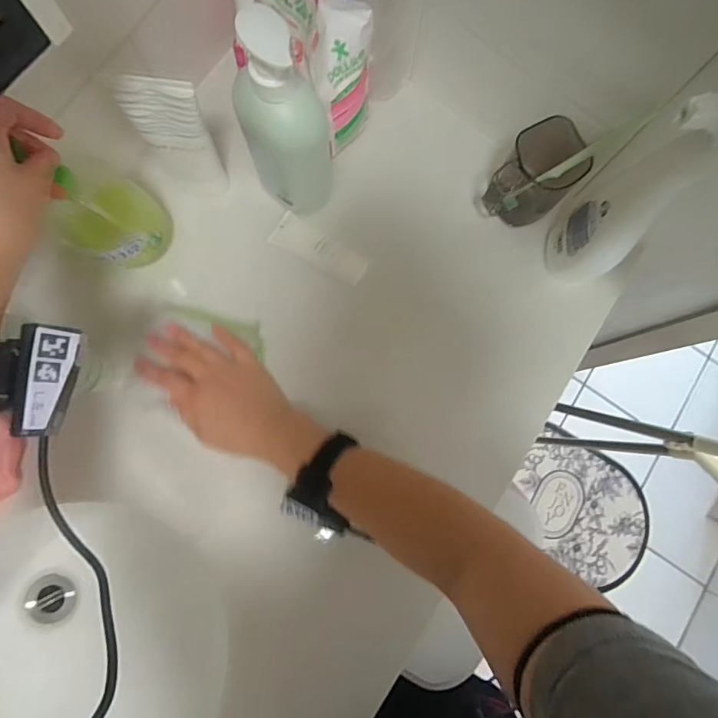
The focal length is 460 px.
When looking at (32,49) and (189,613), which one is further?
(189,613)

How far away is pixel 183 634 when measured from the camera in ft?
2.086

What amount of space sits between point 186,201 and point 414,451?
0.388m

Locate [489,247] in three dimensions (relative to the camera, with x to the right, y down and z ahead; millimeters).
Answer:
(163, -137, 550)

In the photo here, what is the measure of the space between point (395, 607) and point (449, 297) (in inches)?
13.73

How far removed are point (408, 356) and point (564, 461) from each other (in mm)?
1046

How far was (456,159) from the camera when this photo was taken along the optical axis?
56.9cm

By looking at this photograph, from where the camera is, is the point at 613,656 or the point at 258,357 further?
the point at 258,357

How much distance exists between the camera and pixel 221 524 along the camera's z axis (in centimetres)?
49.2

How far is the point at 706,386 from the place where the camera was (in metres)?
1.455

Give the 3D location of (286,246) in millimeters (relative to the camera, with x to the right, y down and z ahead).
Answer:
(-82, -131, 540)

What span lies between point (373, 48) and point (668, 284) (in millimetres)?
544

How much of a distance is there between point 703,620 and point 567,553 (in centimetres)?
44.8

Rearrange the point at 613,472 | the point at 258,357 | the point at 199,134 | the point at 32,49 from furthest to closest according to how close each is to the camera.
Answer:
the point at 613,472 > the point at 258,357 > the point at 199,134 > the point at 32,49

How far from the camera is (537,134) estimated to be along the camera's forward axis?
0.494 meters

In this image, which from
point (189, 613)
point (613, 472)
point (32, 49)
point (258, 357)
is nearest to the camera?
point (32, 49)

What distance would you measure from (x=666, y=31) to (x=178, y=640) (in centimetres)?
87.5

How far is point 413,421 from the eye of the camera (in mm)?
524

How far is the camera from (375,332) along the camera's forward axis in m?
0.534

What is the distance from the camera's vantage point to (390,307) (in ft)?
1.755

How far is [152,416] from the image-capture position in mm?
503

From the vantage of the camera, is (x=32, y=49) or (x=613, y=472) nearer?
(x=32, y=49)

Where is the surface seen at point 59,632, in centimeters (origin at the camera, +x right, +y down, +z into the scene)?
(-38.9, 35.9, 63.2)
